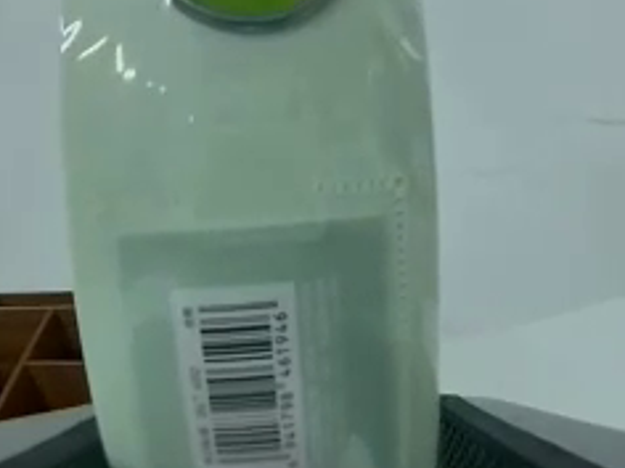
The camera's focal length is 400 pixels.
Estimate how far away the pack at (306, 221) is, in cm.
6.7
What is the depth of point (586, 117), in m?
0.72
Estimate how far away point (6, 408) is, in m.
0.21
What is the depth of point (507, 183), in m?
0.69
